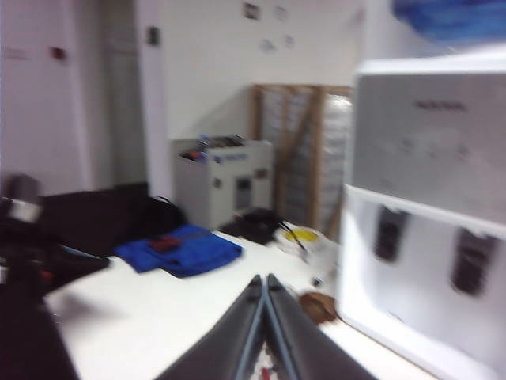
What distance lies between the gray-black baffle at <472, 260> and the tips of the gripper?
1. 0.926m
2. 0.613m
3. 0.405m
3. 0.405m

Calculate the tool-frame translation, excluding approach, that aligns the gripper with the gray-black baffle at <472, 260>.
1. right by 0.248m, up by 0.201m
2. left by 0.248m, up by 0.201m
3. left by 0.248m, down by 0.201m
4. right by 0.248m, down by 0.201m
4. right by 0.248m, down by 0.201m

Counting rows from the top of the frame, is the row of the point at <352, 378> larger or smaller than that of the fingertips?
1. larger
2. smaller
1. larger

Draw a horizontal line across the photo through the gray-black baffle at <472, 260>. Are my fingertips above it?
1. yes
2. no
2. no

